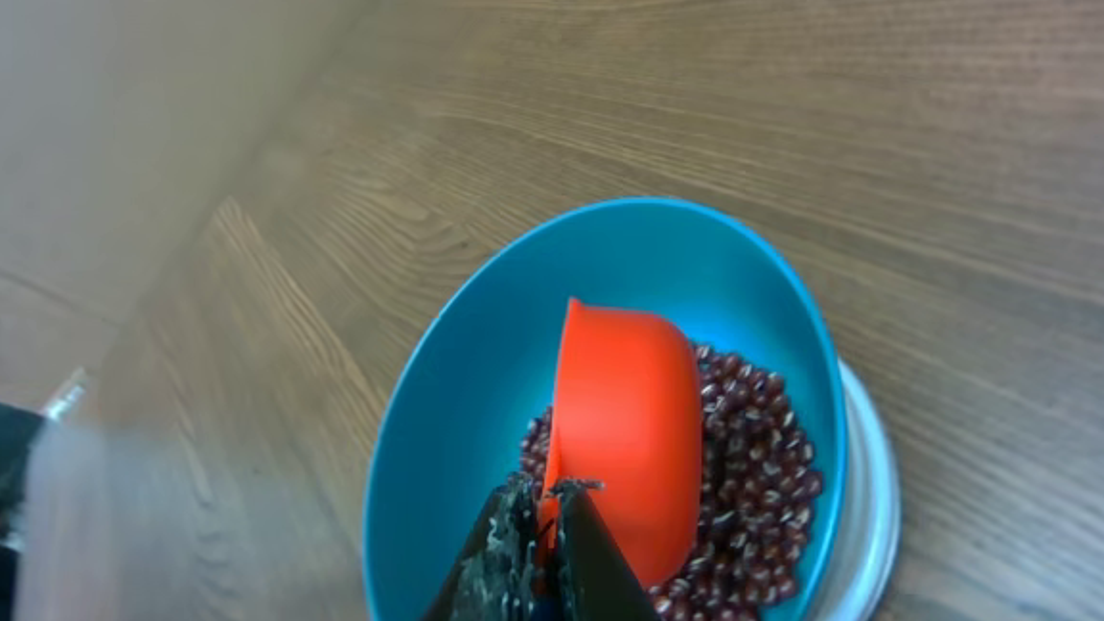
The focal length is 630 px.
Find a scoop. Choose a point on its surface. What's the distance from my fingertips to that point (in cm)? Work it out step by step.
Where the fingertips would meet: pixel (555, 521), depth ≈ 9.5 cm
Scoop: pixel (627, 411), depth ≈ 12.4 cm
Forward = object depth - fingertip depth = 12.4 - 9.5 = 2.9 cm
Right of the fingertips ≈ 1.4 cm
Down from the fingertips ≈ -1.1 cm
Distance = √(forward² + right² + down²) = √(2.9² + 1.4² + (-1.1)²) = 3.4 cm
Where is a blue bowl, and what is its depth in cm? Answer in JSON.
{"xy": [658, 255], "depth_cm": 22.4}
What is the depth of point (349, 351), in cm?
46.8
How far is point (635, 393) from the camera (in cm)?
12.6
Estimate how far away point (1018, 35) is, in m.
0.27
